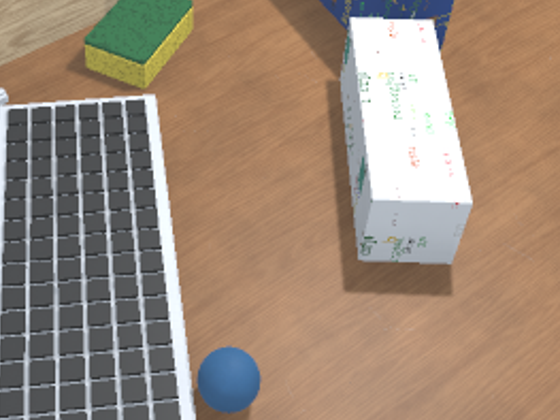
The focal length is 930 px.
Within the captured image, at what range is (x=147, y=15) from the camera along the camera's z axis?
790mm

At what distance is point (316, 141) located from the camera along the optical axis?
29.91 inches

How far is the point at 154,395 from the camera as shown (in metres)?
0.592

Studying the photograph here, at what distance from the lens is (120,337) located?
24.19 inches

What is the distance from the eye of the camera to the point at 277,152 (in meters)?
0.749

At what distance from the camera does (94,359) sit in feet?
1.980

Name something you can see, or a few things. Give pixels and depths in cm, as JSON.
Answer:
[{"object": "sponge", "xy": [139, 35], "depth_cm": 77.3}, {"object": "keyboard", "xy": [88, 369], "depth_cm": 60.2}, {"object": "box", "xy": [401, 143], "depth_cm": 66.8}]

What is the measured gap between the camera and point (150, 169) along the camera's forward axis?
0.705 meters

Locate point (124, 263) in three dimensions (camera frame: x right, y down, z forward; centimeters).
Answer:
(-10.9, 3.7, 65.0)

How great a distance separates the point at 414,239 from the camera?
2.200 feet
